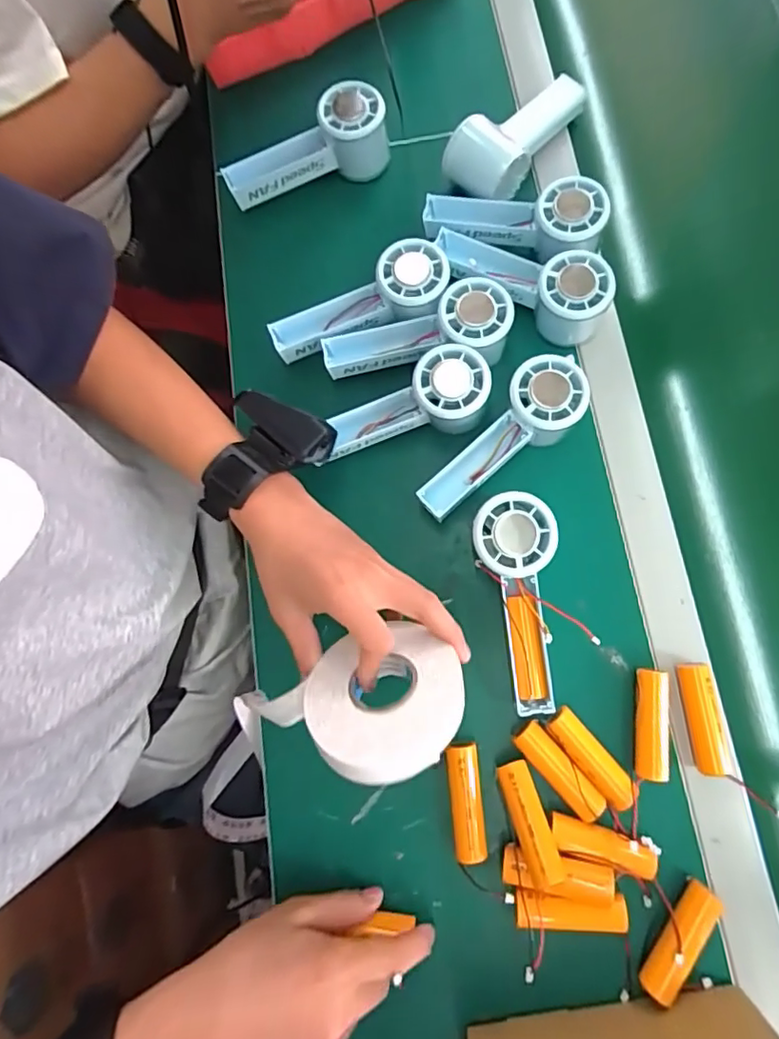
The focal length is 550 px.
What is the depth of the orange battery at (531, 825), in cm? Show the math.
Opposite edges: (508, 763), (553, 888)
Actual size ~ 8.9 cm
Apparent size = sqrt((553 - 508)**2 + (888 - 763)**2) = 133 px
Depth = focal length * actual size / apparent size = 550 * 8.9 / 133 = 36.8 cm
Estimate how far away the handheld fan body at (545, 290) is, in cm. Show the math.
Opposite edges: (436, 244), (613, 273)
Actual size ~ 14.6 cm
Apparent size = sqrt((613 - 436)**2 + (273 - 244)**2) = 179 px
Depth = focal length * actual size / apparent size = 550 * 14.6 / 179 = 44.9 cm
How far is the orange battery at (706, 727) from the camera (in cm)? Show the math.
Opposite edges: (692, 663), (716, 777)
Actual size ~ 8.3 cm
Apparent size = sqrt((716 - 692)**2 + (777 - 663)**2) = 116 px
Depth = focal length * actual size / apparent size = 550 * 8.3 / 116 = 39.4 cm
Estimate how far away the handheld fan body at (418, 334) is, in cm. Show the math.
Opposite edges: (322, 342), (512, 325)
Actual size ~ 15.2 cm
Apparent size = sqrt((512 - 322)**2 + (342 - 325)**2) = 191 px
Depth = focal length * actual size / apparent size = 550 * 15.2 / 191 = 43.8 cm
